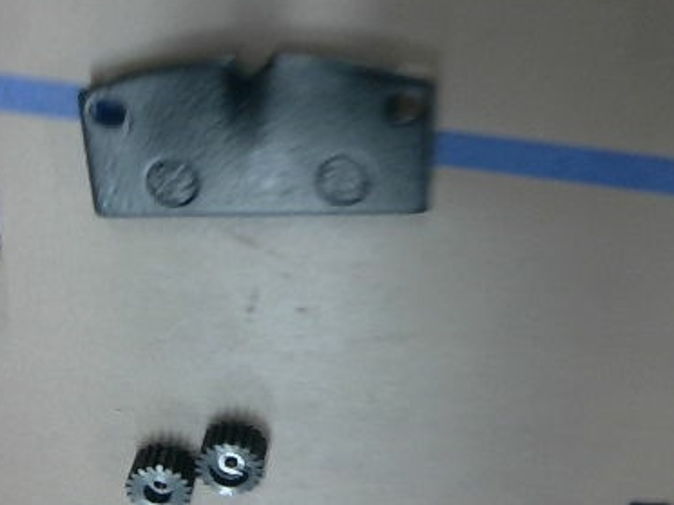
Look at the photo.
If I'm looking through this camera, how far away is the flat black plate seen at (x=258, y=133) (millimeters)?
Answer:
193
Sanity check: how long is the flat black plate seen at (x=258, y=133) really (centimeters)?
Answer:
8.0
